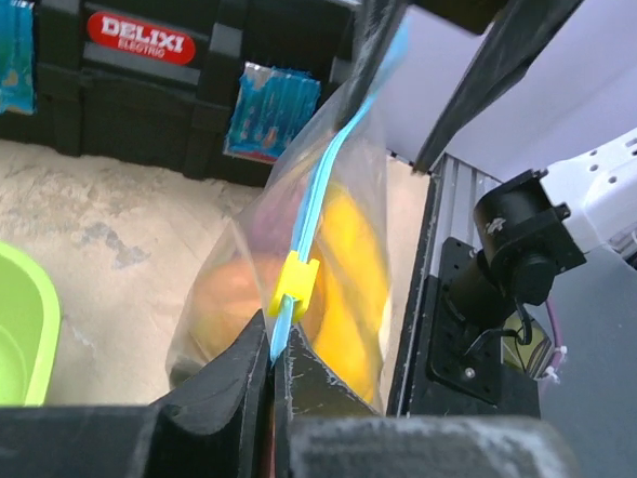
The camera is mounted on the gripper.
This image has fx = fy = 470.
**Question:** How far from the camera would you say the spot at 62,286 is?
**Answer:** 13.7in

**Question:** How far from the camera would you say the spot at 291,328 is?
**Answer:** 4.6in

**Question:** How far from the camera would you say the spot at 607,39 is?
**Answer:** 22.5in

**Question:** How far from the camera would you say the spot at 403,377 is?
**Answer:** 16.1in

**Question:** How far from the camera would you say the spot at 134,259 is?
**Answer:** 15.2in

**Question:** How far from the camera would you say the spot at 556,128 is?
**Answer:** 25.6in

